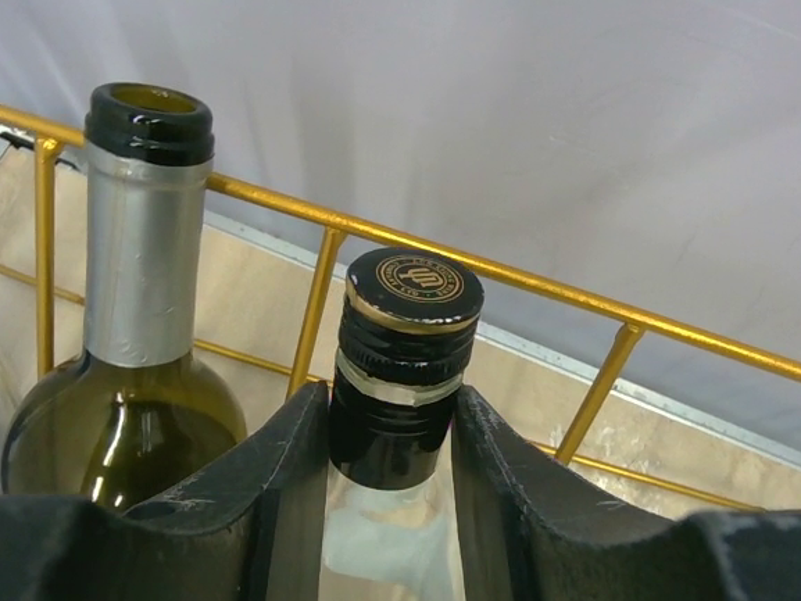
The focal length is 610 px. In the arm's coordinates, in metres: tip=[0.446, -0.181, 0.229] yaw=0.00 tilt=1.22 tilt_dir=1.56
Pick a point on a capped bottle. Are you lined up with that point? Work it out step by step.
Capped bottle: at (408, 332)
Spot straight below the gripper: (389, 431)
Offset right in the image ≈ 0.004 m
Offset up in the image ≈ 0.009 m
Image right, in the arm's axes = (cos(yaw), sin(yaw)) = (cos(0.00), sin(0.00)) = (1.000, 0.000)
Image up, in the arm's axes = (-sin(yaw), cos(yaw)) = (0.000, 1.000)
Move = offset right × image right + offset up × image up = 0.004 × (1.000, 0.000) + 0.009 × (0.000, 1.000) = (0.004, 0.009) m
Goal = tip + move = (0.446, -0.181) + (0.004, 0.009) = (0.450, -0.172) m
Length of the move = √(0.004² + 0.009²) = 0.010 m
Lined up (within 0.02 m)? 0.010 < 0.02, so yes
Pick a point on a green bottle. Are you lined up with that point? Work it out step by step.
Green bottle: at (146, 261)
Spot straight below the gripper: (389, 431)
Offset right in the image ≈ -0.061 m
Offset up in the image ≈ 0.040 m
Image right, in the arm's axes = (cos(yaw), sin(yaw)) = (cos(0.00), sin(0.00)) = (1.000, 0.000)
Image up, in the arm's axes = (-sin(yaw), cos(yaw)) = (0.000, 1.000)
Move = offset right × image right + offset up × image up = -0.061 × (1.000, 0.000) + 0.040 × (0.000, 1.000) = (-0.061, 0.040) m
Goal = tip + move = (0.446, -0.181) + (-0.061, 0.040) = (0.385, -0.141) m
Length of the move = √((-0.061)² + 0.040²) = 0.073 m
Lined up (within 0.02 m)? 0.073 ≥ 0.02, so no
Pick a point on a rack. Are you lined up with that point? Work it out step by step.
Rack: at (630, 317)
Spot straight below the gripper: (389, 431)
Offset right in the image ≈ 0.065 m
Offset up in the image ≈ 0.031 m
Image right, in the arm's axes = (cos(yaw), sin(yaw)) = (cos(0.00), sin(0.00)) = (1.000, 0.000)
Image up, in the arm's axes = (-sin(yaw), cos(yaw)) = (0.000, 1.000)
Move = offset right × image right + offset up × image up = 0.065 × (1.000, 0.000) + 0.031 × (0.000, 1.000) = (0.065, 0.031) m
Goal = tip + move = (0.446, -0.181) + (0.065, 0.031) = (0.511, -0.150) m
Length of the move = √(0.065² + 0.031²) = 0.072 m
Lined up (within 0.02 m)? 0.072 ≥ 0.02, so no
